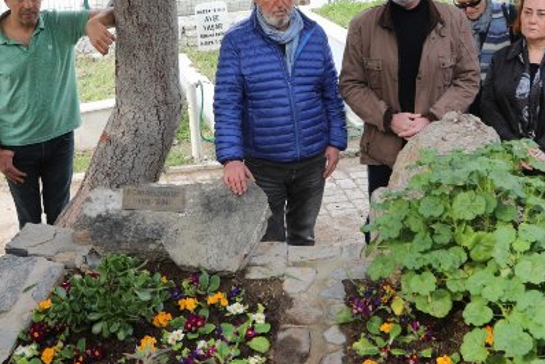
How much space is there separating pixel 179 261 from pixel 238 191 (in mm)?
468

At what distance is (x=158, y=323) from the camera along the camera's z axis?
10.2 feet

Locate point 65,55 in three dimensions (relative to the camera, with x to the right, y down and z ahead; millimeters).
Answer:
(-1293, -789, 4233)

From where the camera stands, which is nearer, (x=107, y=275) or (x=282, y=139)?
(x=107, y=275)

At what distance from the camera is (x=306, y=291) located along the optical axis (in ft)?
11.1

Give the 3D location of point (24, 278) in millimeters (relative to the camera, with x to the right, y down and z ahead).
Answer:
(-1283, 494, 3561)

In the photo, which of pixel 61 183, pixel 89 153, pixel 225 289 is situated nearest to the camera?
pixel 225 289

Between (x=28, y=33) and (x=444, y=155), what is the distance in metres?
2.57

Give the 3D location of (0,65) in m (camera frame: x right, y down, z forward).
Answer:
(-1.62, -0.69, 4.03)

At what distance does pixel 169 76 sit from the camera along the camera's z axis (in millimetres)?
4134

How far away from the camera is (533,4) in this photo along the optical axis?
369 cm

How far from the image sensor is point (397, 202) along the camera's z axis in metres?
2.96

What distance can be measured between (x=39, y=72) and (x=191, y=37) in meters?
7.41

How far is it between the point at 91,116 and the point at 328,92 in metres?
4.58

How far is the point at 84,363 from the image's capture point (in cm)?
295

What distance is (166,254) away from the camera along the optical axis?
3596 millimetres

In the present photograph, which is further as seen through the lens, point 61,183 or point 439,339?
point 61,183

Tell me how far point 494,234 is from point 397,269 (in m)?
0.70

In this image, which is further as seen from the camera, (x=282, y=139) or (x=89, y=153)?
(x=89, y=153)

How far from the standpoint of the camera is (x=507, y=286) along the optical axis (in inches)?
95.8

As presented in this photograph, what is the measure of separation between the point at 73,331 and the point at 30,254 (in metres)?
0.84

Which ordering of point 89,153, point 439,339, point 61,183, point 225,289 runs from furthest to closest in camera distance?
point 89,153
point 61,183
point 225,289
point 439,339

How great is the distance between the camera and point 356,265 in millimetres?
3515
